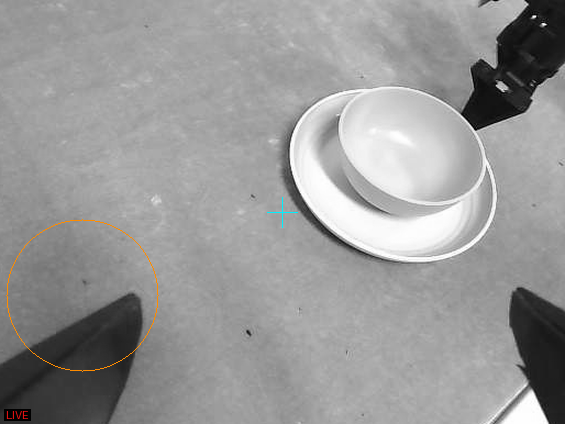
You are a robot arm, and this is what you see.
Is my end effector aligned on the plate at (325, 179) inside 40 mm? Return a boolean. false
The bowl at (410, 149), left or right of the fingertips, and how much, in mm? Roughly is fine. Around 82 mm right.
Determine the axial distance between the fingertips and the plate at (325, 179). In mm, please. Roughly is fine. That'd be 330 mm.
